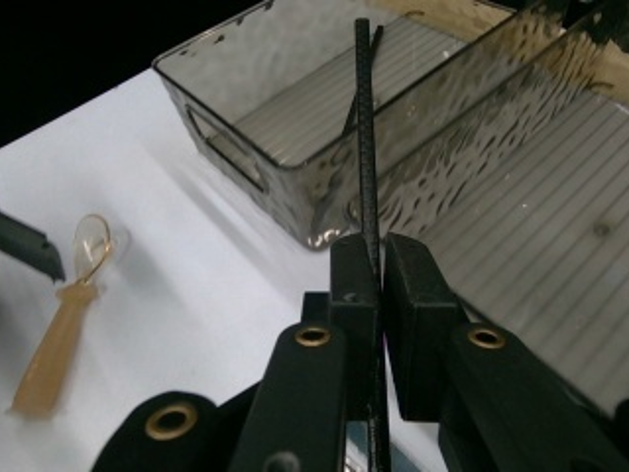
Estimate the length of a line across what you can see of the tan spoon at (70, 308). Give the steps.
Real span ≈ 13.3 cm
Opposite edges: (30, 418), (103, 219)
Apparent span = √((103 - 30)² + (418 - 219)²) = 212 px
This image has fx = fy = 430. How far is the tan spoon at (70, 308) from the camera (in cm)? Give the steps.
Distance from the camera = focal length × real span / apparent span = 430 × 13.3 / 212 = 27.0 cm
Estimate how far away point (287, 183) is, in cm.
21.6
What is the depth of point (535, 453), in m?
0.047
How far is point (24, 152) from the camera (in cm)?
37.0
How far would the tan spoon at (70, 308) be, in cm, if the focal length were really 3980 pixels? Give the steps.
Distance from the camera = focal length × real span / apparent span = 3980 × 13.3 / 212 = 249.7 cm
